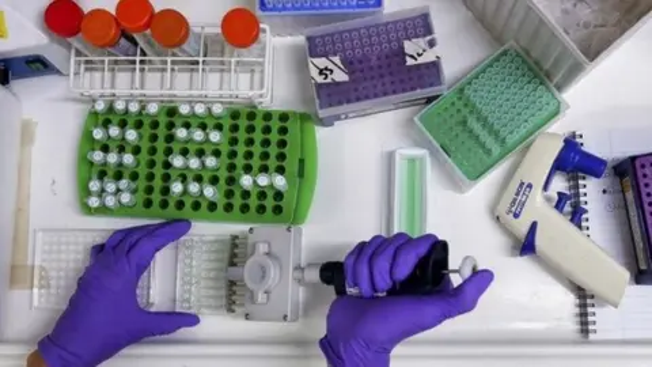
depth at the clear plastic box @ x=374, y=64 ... 117.9 centimetres
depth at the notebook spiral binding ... 116.7 centimetres
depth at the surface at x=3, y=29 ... 112.8 centimetres
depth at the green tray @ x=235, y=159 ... 118.3 centimetres
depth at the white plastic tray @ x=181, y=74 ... 120.7 centimetres
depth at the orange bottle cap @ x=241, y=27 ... 113.1 centimetres
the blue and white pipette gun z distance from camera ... 114.0 centimetres
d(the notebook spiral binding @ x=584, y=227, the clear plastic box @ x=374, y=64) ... 25.0 centimetres
